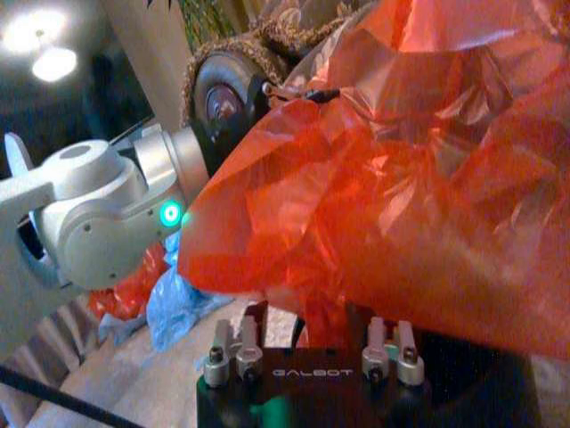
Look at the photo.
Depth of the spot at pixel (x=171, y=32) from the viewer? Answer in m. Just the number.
2.210
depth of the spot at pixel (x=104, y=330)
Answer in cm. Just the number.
126.6
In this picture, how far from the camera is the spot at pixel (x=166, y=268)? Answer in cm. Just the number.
121.3
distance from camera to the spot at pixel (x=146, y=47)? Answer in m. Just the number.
2.135
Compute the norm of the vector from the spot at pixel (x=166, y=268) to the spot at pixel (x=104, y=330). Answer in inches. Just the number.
14.6
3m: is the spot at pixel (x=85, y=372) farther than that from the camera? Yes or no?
No
